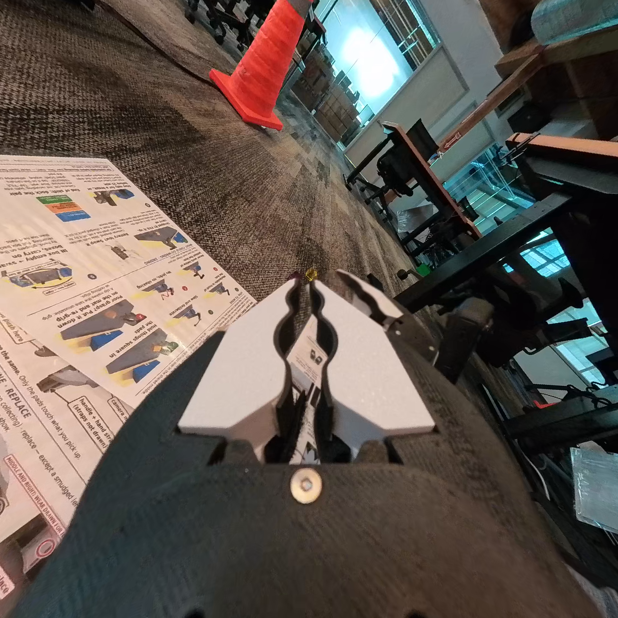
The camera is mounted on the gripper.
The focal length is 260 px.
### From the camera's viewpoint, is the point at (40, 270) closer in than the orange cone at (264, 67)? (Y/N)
Y

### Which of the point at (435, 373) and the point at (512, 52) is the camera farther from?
The farther one is the point at (512, 52).

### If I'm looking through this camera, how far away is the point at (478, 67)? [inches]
I'd estimate 187.5 inches.

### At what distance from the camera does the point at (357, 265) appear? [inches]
Its depth is about 46.4 inches.

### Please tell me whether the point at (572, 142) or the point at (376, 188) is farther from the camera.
The point at (376, 188), by depth.

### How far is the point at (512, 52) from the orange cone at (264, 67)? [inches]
They're about 230.5 inches apart.

